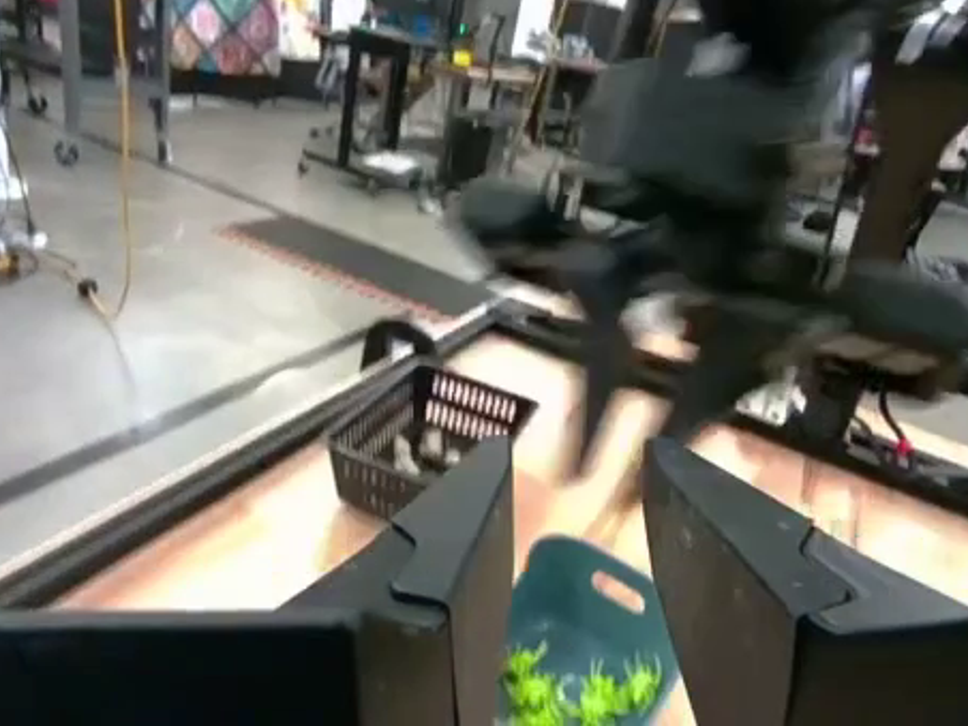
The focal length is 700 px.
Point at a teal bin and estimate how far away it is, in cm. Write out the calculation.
Position in the image: (566, 617)
Edge pixels: (566, 675), (636, 569)
Apparent size = √((636 - 566)² + (675 - 569)²) = 127 px
True size ≈ 7.0 cm
Distance = focal length · true size / apparent size = 700 · 7.0 / 127 = 38.6 cm
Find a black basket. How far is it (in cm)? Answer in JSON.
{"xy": [437, 401], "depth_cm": 58.5}
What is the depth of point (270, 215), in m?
3.652
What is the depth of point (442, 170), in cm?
431.8
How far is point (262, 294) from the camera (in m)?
2.789
